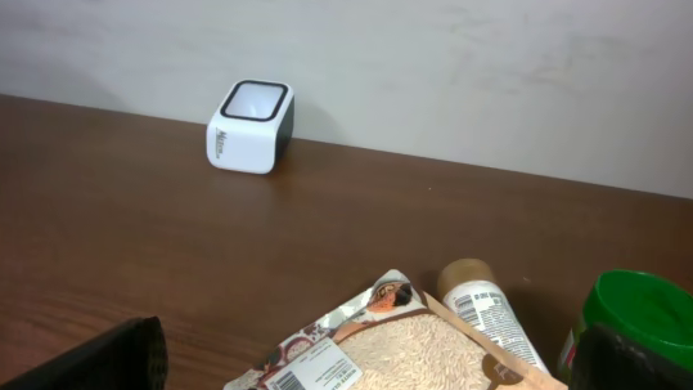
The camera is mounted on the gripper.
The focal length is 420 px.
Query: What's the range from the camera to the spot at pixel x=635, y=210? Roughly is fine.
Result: The distance from the camera to the spot at pixel x=635, y=210 is 0.52 meters.
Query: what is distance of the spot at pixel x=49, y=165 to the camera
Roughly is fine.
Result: Measured from the camera, the spot at pixel x=49, y=165 is 0.53 meters away.
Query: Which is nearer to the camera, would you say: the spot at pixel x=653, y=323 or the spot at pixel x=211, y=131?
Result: When the spot at pixel x=653, y=323 and the spot at pixel x=211, y=131 are compared by distance to the camera, the closer is the spot at pixel x=653, y=323.
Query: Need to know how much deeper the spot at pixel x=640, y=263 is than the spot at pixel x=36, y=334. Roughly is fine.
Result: The front-to-back separation from the spot at pixel x=36, y=334 back to the spot at pixel x=640, y=263 is 0.12 meters.
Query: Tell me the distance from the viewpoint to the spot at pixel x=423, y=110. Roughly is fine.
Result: Relative to the camera, the spot at pixel x=423, y=110 sits at a depth of 0.59 meters.
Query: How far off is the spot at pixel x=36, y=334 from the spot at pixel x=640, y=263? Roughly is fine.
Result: Between the spot at pixel x=640, y=263 and the spot at pixel x=36, y=334, the distance is 0.54 meters.
